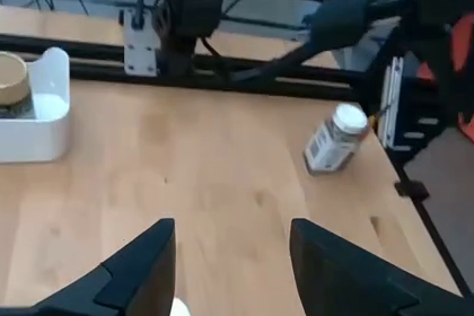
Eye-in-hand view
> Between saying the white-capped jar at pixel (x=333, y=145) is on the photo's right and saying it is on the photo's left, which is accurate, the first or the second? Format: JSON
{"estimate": "the first"}
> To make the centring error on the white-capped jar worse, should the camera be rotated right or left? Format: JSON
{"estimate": "left"}
